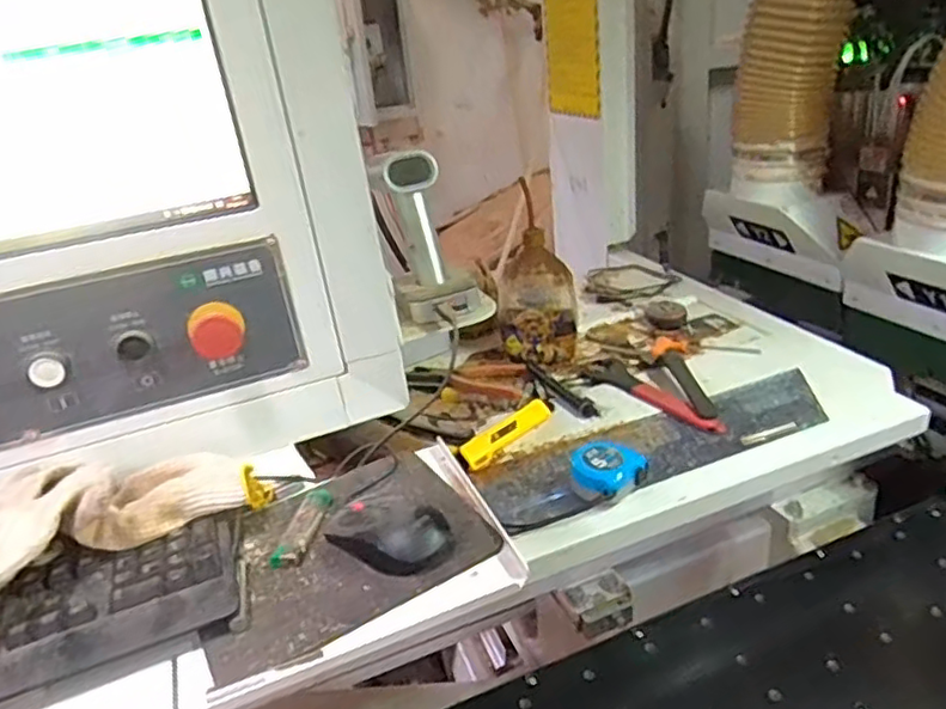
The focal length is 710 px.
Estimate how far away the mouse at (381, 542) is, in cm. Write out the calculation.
Edge pixels: (323, 534), (454, 543)
Actual size parallel to the image plane ≈ 10.3 cm
Size in pixels = √((454 - 323)² + (543 - 534)²) = 131 px
Depth = focal length · actual size / size in pixels = 710 · 10.3 / 131 = 55.8 cm
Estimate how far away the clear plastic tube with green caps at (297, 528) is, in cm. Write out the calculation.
Edge pixels: (323, 488), (278, 568)
Actual size parallel to the image plane ≈ 7.6 cm
Size in pixels = √((323 - 278)² + (568 - 488)²) = 92 px
Depth = focal length · actual size / size in pixels = 710 · 7.6 / 92 = 58.7 cm
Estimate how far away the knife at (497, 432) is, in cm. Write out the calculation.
Edge pixels: (463, 465), (545, 401)
Actual size parallel to the image plane ≈ 12.6 cm
Size in pixels = √((545 - 463)² + (465 - 401)²) = 104 px
Depth = focal length · actual size / size in pixels = 710 · 12.6 / 104 = 86.0 cm
